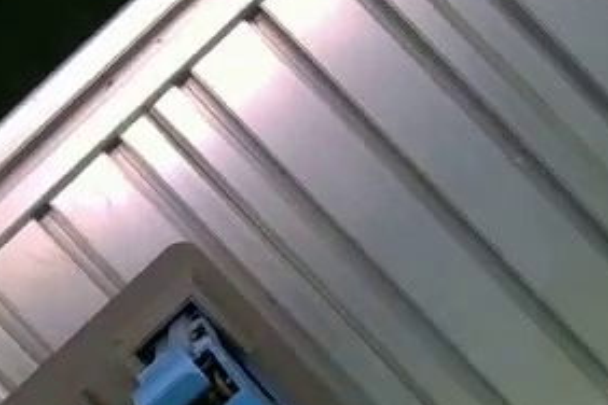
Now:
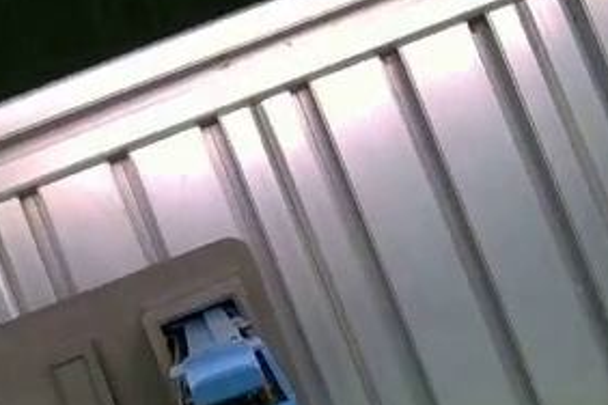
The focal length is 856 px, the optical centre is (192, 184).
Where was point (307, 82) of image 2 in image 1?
[189, 71]
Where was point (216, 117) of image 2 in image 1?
[118, 136]
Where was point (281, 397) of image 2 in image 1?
[234, 389]
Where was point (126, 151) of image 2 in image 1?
[47, 202]
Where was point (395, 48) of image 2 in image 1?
[258, 6]
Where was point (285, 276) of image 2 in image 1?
[242, 259]
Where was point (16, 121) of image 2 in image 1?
out of view
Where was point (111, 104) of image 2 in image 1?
[16, 164]
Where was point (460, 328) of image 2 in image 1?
[423, 242]
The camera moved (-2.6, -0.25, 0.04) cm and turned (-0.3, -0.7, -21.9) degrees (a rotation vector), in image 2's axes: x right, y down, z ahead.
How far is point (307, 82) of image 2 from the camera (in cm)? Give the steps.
Match in image 1: (189, 71)
Lens distortion: small
With the camera's turn undone = (189, 71) rotated by (0.3, 0.7, 21.9) degrees = (242, 76)
Shift in x = 242 - 307 = -65 px
Pixels from centre = 242 - 192 = 50 px
Depth = (focal length · move right - pixels from centre · move ahead) / shift = (856 · (-2.6) - 50 · 0.04) / (-65) = (-2225.6 - 2) / (-65) = -2227.6 / (-65) = 34.3 cm
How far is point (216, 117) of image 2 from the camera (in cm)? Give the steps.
Match in image 1: (118, 136)
Lens distortion: small
With the camera's turn undone = (118, 136) rotated by (0.3, 0.7, 21.9) degrees = (152, 109)
Shift in x = 152 - 216 = -64 px
Pixels from centre = 152 - 192 = -40 px
Depth = (focal length · move right - pixels from centre · move ahead) / shift = (856 · (-2.6) - (-40) · 0.04) / (-64) = (-2225.6 - (-1.6)) / (-64) = -2224 / (-64) = 34.8 cm
